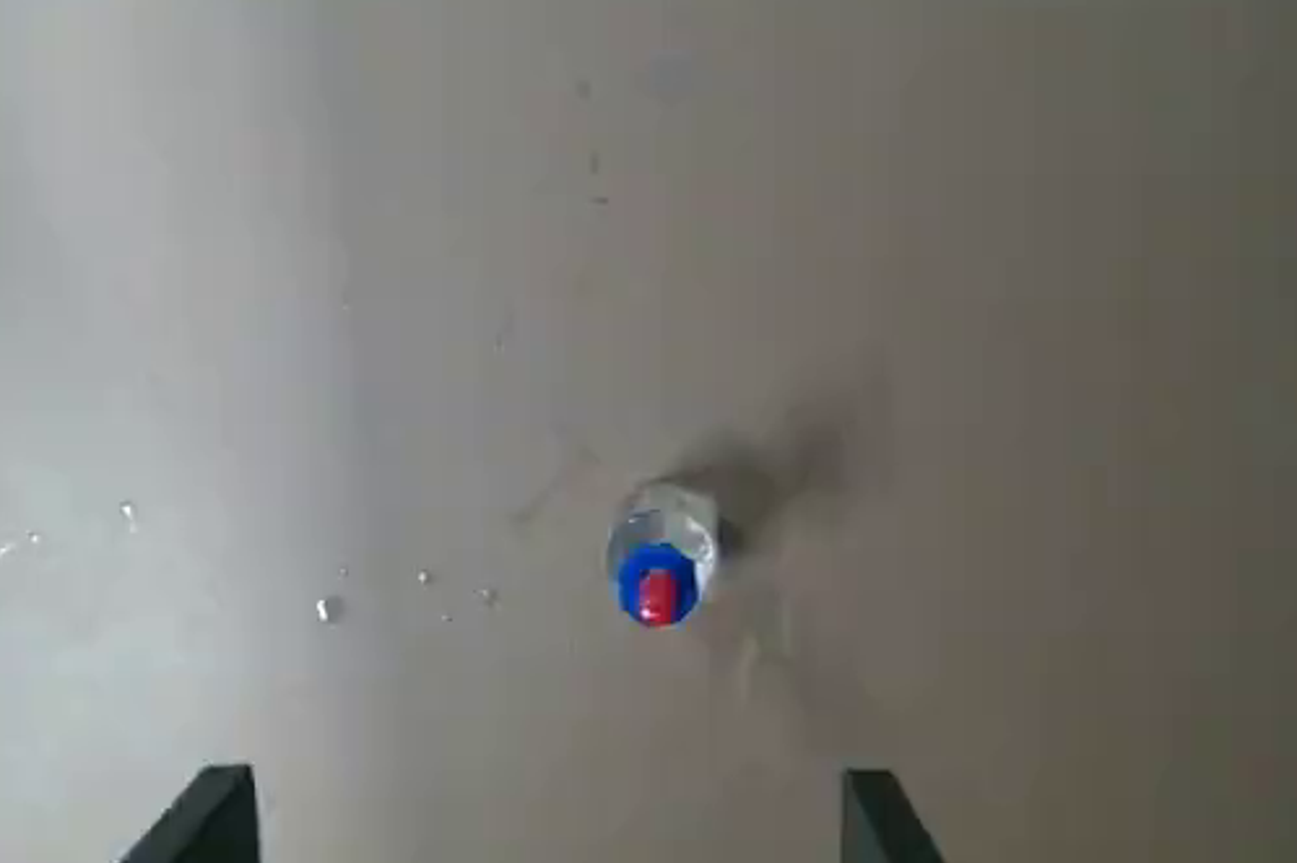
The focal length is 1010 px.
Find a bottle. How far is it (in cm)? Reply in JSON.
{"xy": [664, 547], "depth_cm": 43.2}
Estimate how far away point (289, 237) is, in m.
0.521
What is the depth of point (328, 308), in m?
0.524
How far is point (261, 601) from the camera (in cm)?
54.8
